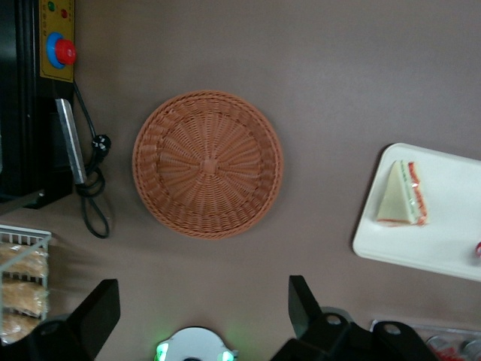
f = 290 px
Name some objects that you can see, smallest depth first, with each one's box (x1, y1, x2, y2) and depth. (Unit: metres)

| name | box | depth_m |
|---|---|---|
| black machine | [0, 0, 76, 208] | 0.461 |
| round wicker basket | [133, 90, 283, 239] | 0.609 |
| white rectangular tray | [353, 144, 481, 281] | 0.633 |
| packaged bread | [0, 243, 48, 278] | 0.635 |
| packaged bread | [2, 278, 48, 317] | 0.642 |
| white wire basket | [0, 225, 52, 333] | 0.643 |

